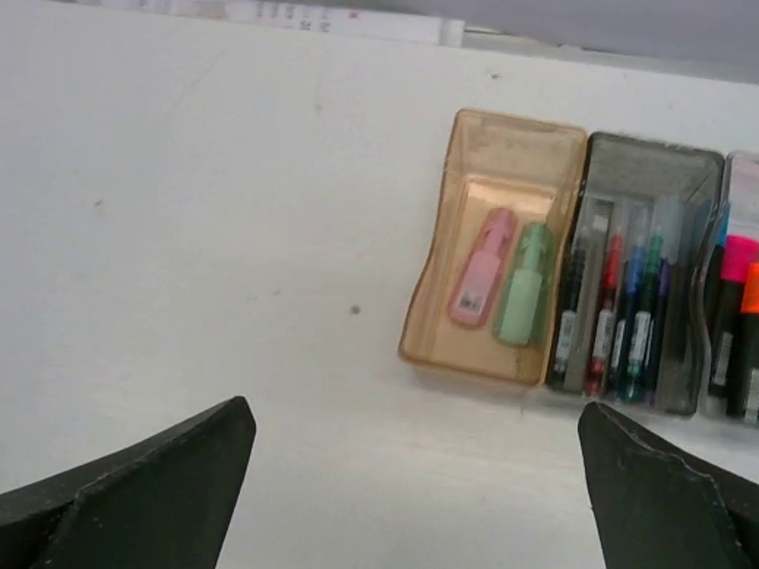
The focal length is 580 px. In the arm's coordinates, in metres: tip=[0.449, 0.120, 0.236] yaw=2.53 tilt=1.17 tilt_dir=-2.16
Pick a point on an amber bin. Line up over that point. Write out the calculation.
Amber bin: at (521, 166)
Where the gripper would land: (446, 473)
Gap right in the image ≈ 0.050 m
Gap up in the image ≈ 0.200 m
Image right, in the arm's axes = (cos(yaw), sin(yaw)) = (cos(2.53), sin(2.53)) = (-0.819, 0.574)
Image up, in the arm's axes = (-sin(yaw), cos(yaw)) = (-0.574, -0.819)
Move = gap right · image right + gap up · image up = 0.050 · (-0.819, 0.574) + 0.200 · (-0.574, -0.819) = (-0.156, -0.135) m
New position = tip + move = (0.449, 0.120) + (-0.156, -0.135) = (0.293, -0.015) m
Distance to move = √((-0.156)² + (-0.135)²) = 0.206 m
Lined up before the move (within 0.02 m)? 0.206 ≥ 0.02, so no
